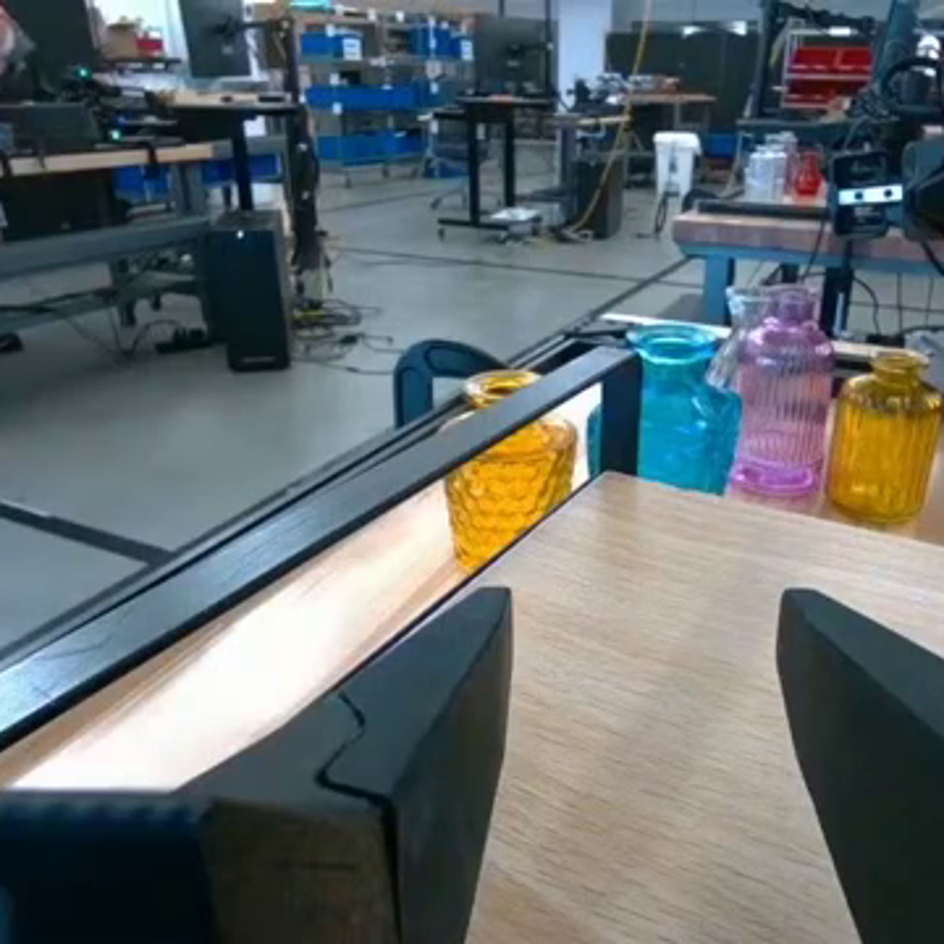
With the amber-yellow vase @ [885, 433] and the teal vase @ [688, 410] compared, the object at the greater distance from the fingertips is the amber-yellow vase.
On the horizontal axis of the image, the gripper is positioned relative to the tall pink ribbed vase @ [787, 357] on the left.
